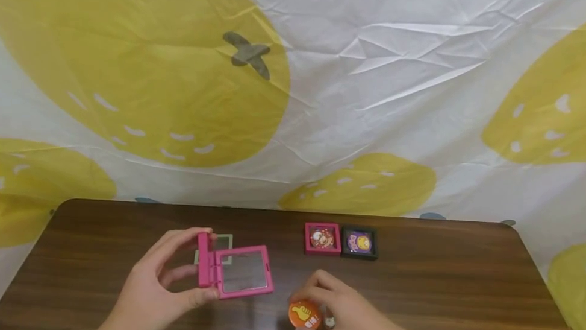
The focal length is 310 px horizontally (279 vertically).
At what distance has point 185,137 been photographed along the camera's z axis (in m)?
0.416

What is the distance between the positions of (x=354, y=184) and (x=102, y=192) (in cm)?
49.5

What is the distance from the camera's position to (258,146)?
439 millimetres

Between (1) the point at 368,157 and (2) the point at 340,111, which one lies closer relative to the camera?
(2) the point at 340,111

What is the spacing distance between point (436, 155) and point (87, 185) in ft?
2.069

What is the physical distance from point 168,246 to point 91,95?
0.728 ft

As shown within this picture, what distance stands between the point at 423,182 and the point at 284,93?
356mm

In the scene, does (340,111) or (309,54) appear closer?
(309,54)

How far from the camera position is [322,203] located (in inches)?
24.73

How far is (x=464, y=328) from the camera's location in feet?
1.760

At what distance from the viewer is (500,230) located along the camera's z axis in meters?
0.706

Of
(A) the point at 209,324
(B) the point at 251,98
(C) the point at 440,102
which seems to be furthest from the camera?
(A) the point at 209,324

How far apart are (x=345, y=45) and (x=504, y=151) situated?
0.359 metres

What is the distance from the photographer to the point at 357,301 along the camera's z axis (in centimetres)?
38.2

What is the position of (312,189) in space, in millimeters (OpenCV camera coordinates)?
(36, 51, 582)

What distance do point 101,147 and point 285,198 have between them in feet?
1.080

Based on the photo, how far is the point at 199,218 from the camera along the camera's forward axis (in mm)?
679

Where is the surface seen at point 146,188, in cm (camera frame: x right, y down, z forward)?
(-29.3, 5.2, 60.2)

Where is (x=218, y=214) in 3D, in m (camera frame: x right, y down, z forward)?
(-0.168, 0.123, 0.686)

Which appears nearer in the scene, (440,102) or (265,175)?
(440,102)

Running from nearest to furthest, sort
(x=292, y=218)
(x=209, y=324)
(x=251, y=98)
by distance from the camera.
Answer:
(x=251, y=98), (x=209, y=324), (x=292, y=218)

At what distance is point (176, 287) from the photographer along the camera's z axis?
1.230 feet

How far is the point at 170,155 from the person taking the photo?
17.92 inches
